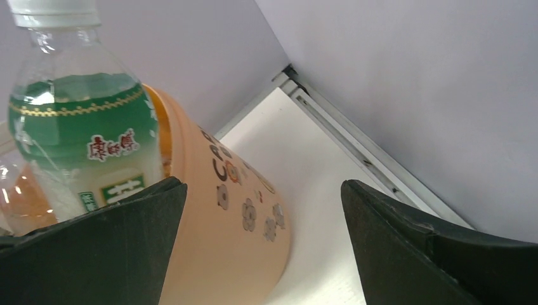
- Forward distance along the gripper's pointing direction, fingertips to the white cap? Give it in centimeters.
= 2.6
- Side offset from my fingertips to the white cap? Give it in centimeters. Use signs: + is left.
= 8.7
